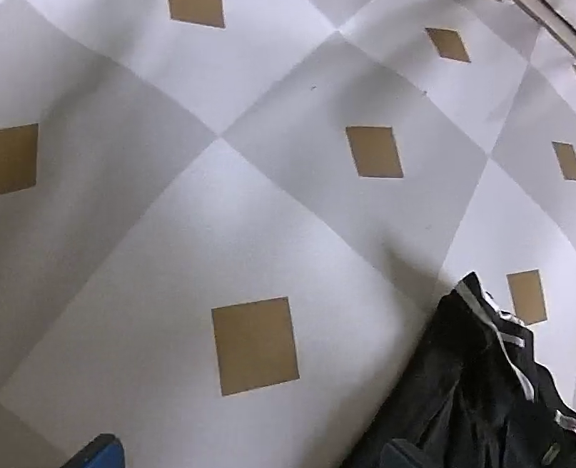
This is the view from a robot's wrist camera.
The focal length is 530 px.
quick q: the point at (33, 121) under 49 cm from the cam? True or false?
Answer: True.
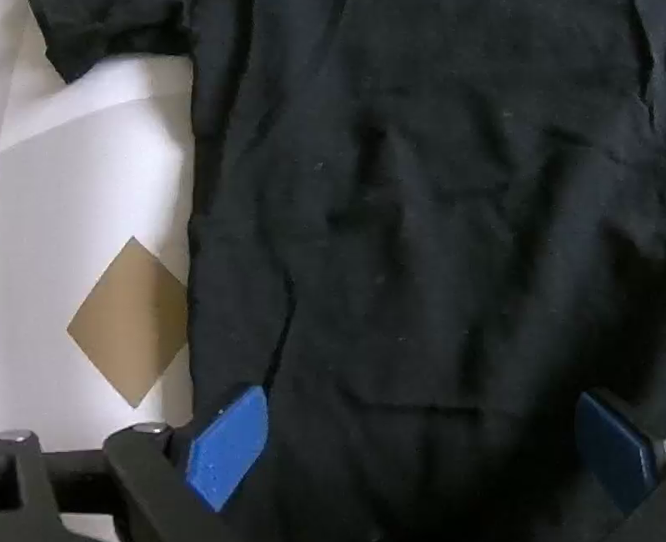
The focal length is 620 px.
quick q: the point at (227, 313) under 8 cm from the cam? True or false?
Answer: False.
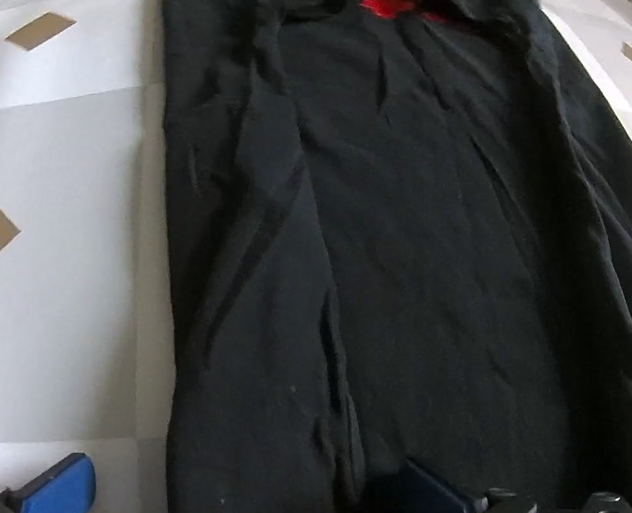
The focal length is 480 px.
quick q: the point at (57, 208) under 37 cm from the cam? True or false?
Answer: True.
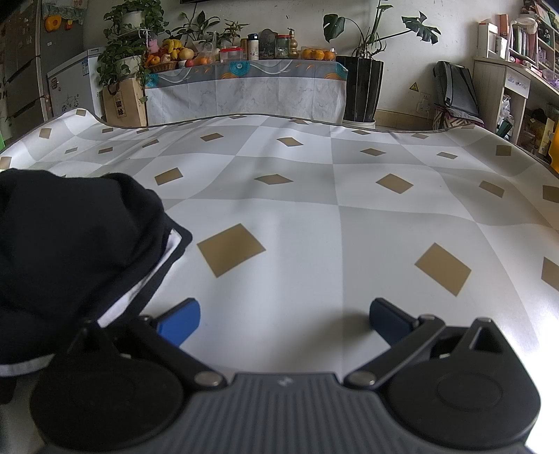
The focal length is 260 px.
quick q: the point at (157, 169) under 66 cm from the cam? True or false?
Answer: True.
